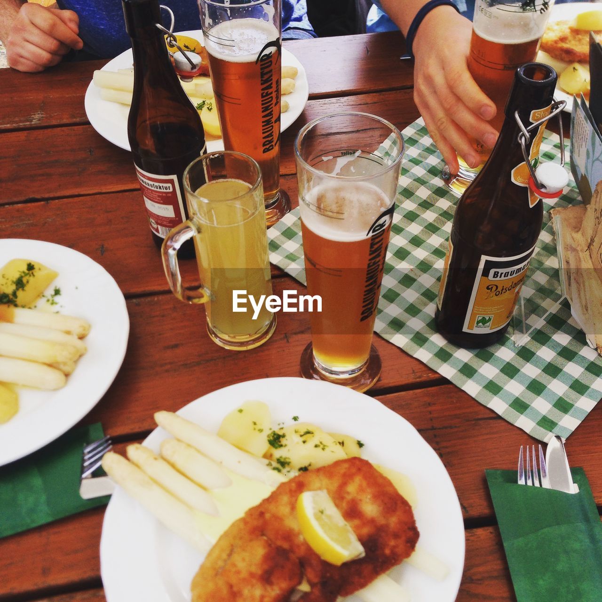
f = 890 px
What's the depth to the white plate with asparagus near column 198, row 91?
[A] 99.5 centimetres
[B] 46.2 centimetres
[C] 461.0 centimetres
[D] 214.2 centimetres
[A] 99.5 centimetres
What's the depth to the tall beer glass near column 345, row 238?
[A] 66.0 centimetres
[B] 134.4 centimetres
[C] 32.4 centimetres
[A] 66.0 centimetres
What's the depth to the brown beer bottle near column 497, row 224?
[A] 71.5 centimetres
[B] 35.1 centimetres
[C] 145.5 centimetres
[A] 71.5 centimetres
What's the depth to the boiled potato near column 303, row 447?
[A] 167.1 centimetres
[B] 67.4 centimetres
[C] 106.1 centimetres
[B] 67.4 centimetres
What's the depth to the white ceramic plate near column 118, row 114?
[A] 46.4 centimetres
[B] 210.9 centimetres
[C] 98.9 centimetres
[C] 98.9 centimetres
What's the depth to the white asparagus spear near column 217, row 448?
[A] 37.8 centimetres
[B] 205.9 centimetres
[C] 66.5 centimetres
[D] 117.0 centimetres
[C] 66.5 centimetres
